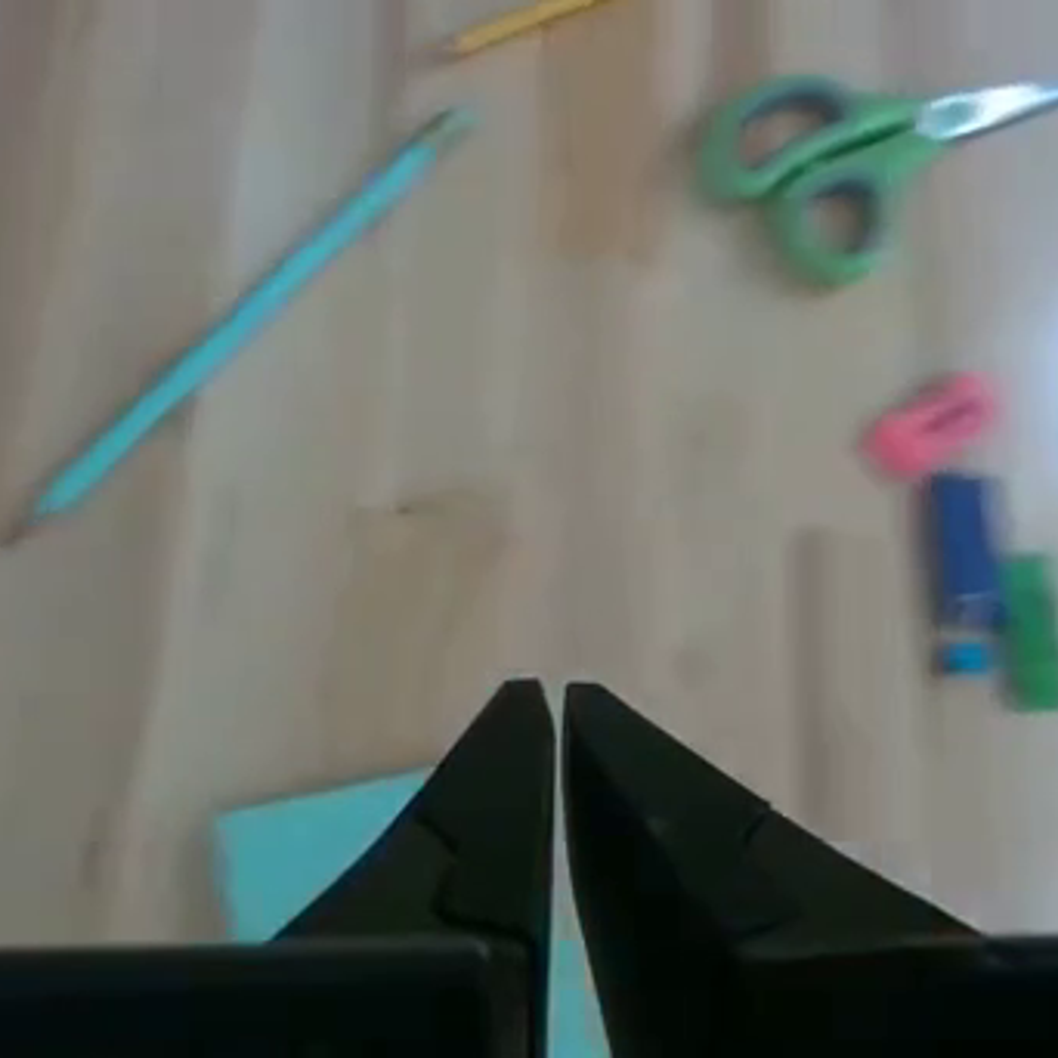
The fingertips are 0.157 m off the work surface.
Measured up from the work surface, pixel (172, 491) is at 0.000 m.
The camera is 0.260 m above the work surface.
